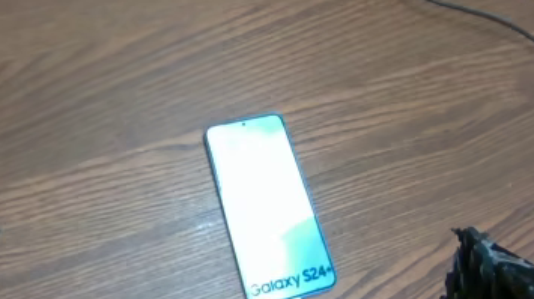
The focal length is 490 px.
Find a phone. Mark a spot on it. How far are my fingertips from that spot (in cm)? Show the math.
Where the fingertips would meet: at (219, 257), depth ≈ 9.5 cm
Phone: at (280, 250), depth ≈ 40.0 cm
Forward = object depth − fingertip depth = 40.0 − 9.5 = 30.5 cm
Right of the fingertips ≈ 4.7 cm
Down from the fingertips ≈ 10.2 cm
Total distance = √(forward² + right² + down²) = √(30.5² + 4.7² + 10.2²) = 32.5 cm
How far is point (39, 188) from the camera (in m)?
0.409
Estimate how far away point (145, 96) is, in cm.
46.2
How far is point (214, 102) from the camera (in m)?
0.466
